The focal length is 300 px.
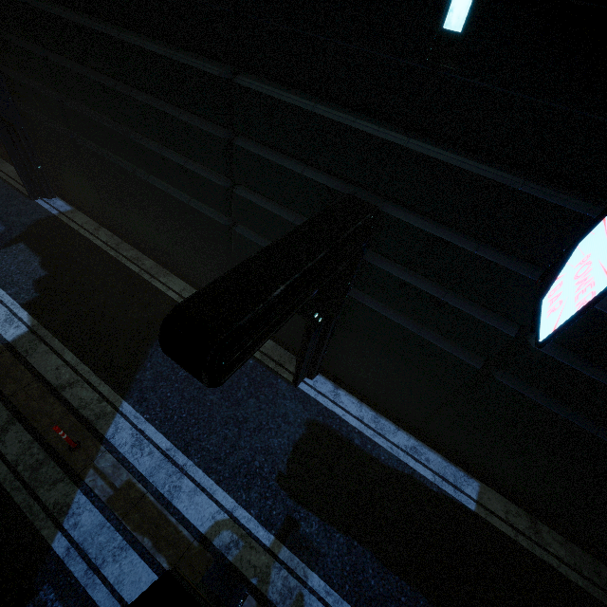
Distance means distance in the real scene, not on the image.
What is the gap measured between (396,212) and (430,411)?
4642 mm

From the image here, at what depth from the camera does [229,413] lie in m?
7.07

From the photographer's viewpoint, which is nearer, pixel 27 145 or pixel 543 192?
pixel 543 192

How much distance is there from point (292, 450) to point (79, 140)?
10207mm

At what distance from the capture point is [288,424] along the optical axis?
7.13 m

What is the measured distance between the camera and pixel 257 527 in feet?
18.7

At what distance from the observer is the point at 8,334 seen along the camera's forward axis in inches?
297

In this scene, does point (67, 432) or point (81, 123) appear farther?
point (81, 123)

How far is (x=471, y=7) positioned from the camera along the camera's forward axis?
3174 mm

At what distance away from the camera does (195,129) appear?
19.6 ft

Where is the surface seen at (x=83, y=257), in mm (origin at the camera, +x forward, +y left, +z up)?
(9750, 7054, 1478)

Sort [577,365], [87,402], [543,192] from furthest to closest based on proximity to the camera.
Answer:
[87,402]
[577,365]
[543,192]

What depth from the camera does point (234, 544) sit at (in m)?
5.46

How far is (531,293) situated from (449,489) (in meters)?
4.96

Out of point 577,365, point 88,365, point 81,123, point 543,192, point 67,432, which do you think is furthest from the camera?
point 81,123

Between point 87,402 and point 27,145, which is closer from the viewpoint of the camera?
point 87,402

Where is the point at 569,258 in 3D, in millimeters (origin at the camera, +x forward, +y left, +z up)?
(3379, -2962, 502)

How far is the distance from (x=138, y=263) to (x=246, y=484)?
24.9ft

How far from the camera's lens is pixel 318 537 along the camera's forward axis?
18.8 ft

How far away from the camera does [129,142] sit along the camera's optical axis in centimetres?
737

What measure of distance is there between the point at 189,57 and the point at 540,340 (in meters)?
6.74

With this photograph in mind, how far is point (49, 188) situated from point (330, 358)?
40.0 feet

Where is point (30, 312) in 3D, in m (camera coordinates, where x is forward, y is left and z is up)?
(8.04, 7.22, -0.24)
